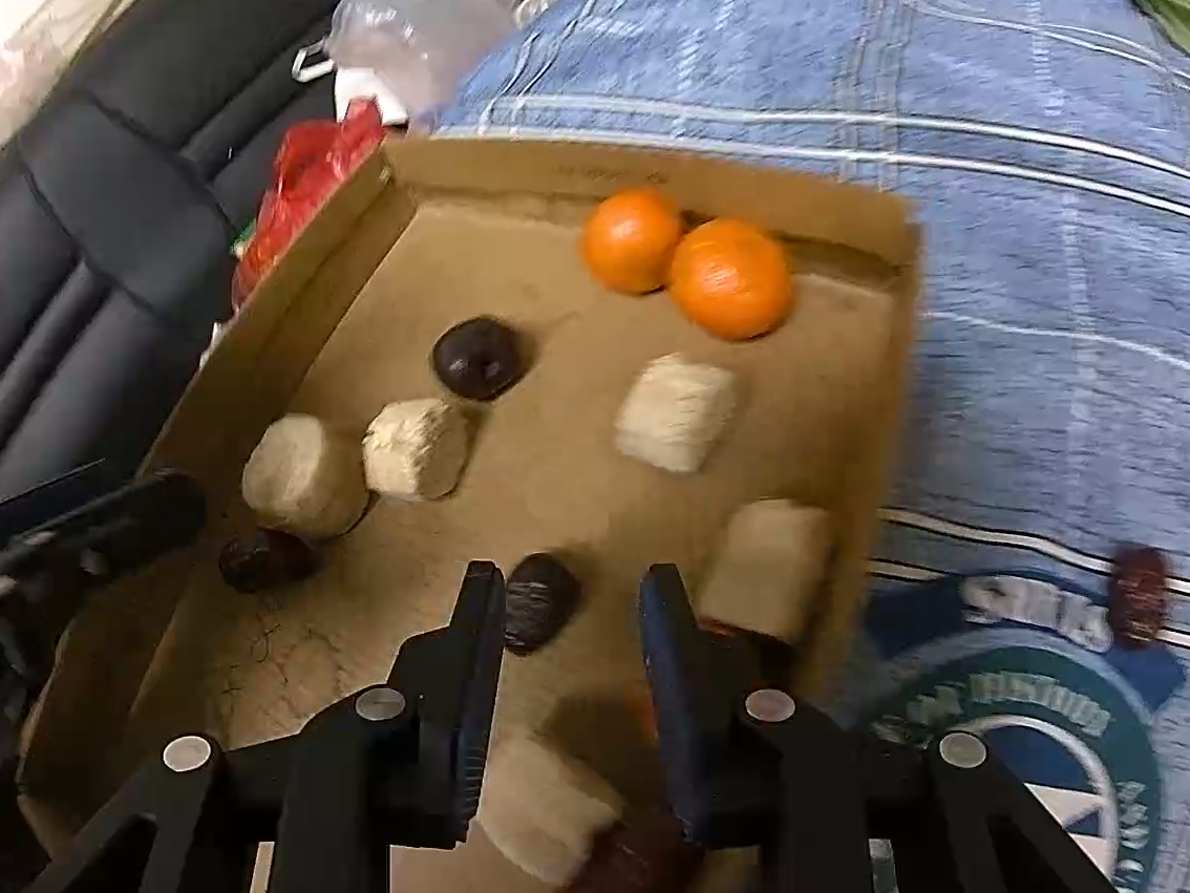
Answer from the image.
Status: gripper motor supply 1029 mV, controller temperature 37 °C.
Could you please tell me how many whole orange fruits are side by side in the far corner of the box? Two.
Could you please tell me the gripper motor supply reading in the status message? 1029 mV.
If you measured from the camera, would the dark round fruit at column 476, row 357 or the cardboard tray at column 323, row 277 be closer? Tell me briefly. The dark round fruit is closer.
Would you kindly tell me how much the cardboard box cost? I can't tell its price from a photo.
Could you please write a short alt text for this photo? A black gripper reaches over a cardboard tray holding orange fruit, pale chunks and dark, wrinkled pieces.
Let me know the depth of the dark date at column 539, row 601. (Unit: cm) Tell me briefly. Roughly 15.4 centimeters.
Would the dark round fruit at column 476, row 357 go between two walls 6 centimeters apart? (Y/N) Y
